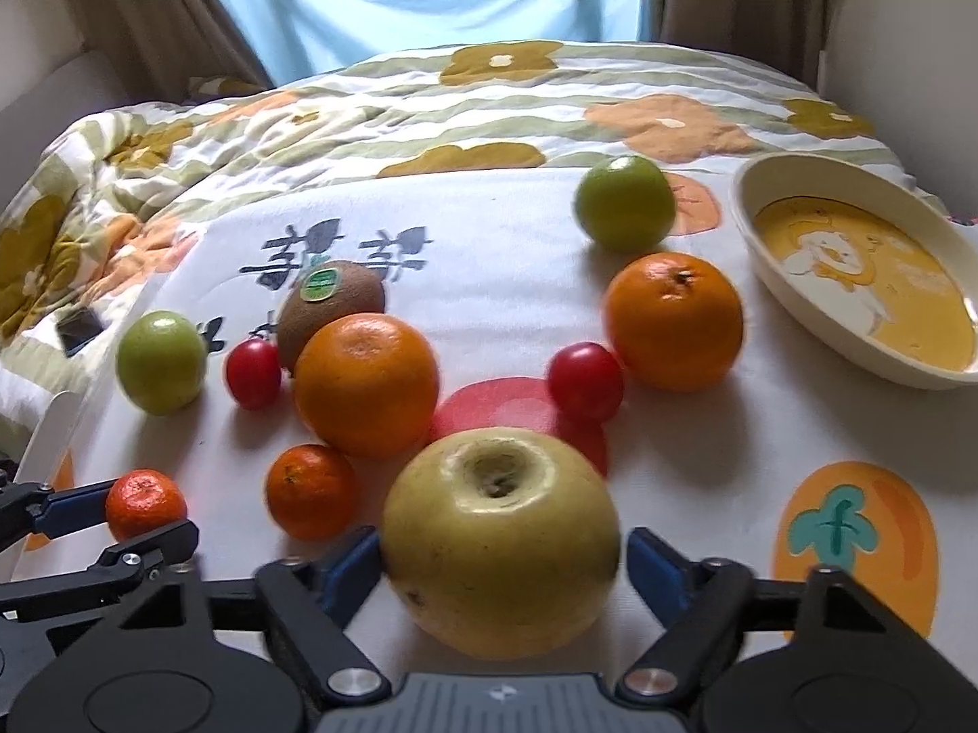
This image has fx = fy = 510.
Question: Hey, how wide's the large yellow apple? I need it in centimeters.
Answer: 5.9 cm.

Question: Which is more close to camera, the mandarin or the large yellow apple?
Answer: The large yellow apple.

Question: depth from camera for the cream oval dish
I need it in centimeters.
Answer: 23.8 cm.

